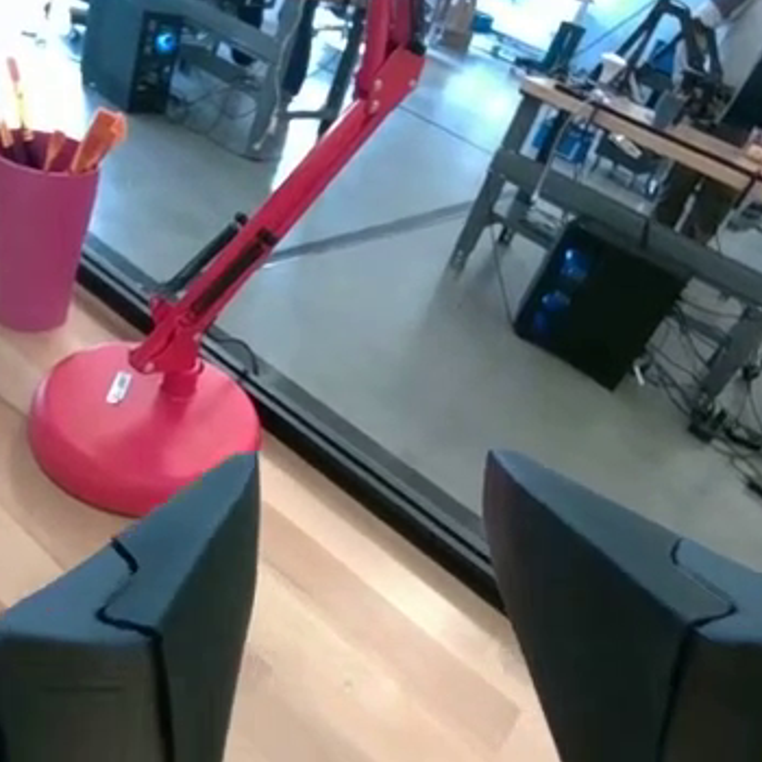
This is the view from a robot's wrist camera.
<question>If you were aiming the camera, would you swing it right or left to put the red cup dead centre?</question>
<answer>left</answer>
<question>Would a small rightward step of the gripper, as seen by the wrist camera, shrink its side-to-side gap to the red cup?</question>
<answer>no</answer>
